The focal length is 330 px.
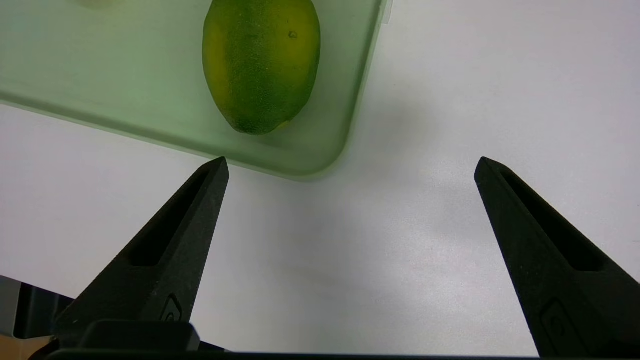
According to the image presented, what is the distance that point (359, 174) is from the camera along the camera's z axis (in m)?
0.217

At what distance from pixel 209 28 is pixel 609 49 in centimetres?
22.6

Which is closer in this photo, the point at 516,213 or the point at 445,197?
the point at 516,213

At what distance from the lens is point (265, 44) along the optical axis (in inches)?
5.93

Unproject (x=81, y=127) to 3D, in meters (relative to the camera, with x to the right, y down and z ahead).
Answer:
(-0.179, -0.041, 0.238)

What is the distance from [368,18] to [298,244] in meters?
0.156

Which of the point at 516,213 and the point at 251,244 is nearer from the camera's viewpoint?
the point at 516,213

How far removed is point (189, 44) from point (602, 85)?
26.1 centimetres

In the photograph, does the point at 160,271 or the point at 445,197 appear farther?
the point at 445,197

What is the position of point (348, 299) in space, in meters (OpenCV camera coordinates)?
(0.018, 0.084, 0.230)

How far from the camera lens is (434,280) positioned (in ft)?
0.722

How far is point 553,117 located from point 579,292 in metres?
0.170

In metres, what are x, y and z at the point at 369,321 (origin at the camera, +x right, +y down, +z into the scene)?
(0.033, 0.099, 0.230)

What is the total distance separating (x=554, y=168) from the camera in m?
0.201

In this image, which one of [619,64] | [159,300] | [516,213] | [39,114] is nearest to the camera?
[159,300]

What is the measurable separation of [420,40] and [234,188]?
0.516ft

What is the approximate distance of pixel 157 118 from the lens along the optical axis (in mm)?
228

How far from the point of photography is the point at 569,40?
0.191 metres

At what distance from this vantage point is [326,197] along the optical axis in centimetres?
22.2

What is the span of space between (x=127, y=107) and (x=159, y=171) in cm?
5.0

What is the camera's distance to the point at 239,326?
24.4 centimetres

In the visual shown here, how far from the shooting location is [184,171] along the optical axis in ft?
0.761

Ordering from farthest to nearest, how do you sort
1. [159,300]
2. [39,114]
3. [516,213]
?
[39,114], [516,213], [159,300]
